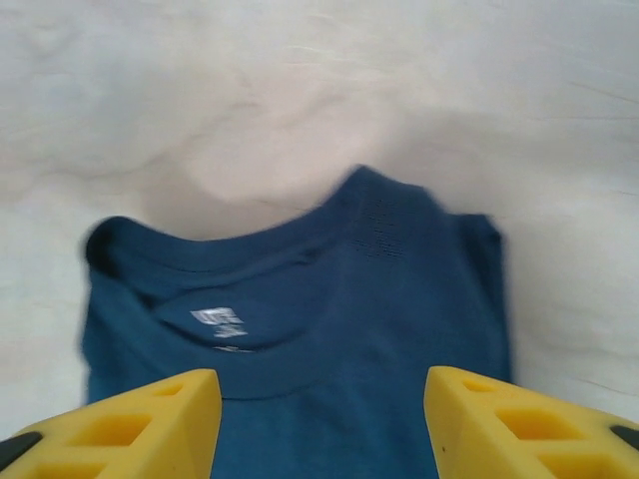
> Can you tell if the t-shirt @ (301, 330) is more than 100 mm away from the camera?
yes
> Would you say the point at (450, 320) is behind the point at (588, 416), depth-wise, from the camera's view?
yes
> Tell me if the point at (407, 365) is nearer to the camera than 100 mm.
no
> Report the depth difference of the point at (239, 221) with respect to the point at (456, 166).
That's about 59 mm.
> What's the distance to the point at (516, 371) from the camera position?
Somewhere near 166 mm.
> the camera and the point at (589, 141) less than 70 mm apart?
no
